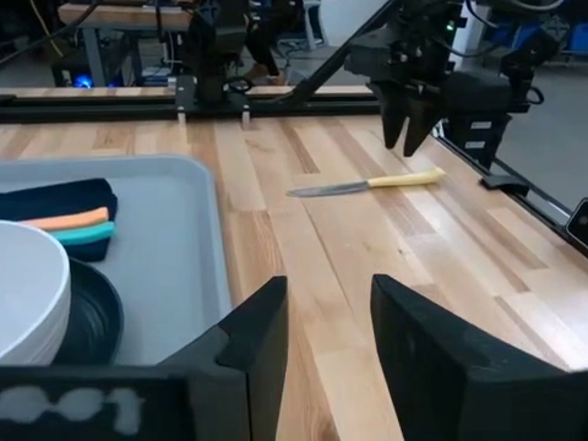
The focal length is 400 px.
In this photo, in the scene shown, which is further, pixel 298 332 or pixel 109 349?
pixel 298 332

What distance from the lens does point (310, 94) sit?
2.323 feet

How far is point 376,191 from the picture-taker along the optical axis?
510 millimetres

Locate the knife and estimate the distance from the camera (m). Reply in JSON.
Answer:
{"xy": [369, 185], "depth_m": 0.516}

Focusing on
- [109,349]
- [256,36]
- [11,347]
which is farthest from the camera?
[256,36]

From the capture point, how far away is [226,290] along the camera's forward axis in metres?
0.319

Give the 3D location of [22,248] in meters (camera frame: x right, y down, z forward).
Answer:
(-0.185, 0.019, 0.271)

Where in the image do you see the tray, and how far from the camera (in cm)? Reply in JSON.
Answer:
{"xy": [179, 201], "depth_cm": 46.0}

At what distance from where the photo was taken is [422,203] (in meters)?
0.493

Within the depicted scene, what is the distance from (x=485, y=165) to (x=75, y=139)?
2.595 ft

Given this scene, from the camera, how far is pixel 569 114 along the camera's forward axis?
3.556 metres

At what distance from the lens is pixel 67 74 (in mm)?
2293

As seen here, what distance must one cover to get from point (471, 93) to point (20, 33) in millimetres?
4343

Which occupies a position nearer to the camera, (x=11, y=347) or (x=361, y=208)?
(x=11, y=347)

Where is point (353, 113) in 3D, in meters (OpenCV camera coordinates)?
(0.112, -0.201, 0.743)

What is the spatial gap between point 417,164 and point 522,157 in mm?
2606

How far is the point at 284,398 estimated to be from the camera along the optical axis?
0.878 ft

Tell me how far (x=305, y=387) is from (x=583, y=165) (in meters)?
3.153

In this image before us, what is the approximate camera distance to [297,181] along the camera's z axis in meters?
0.520
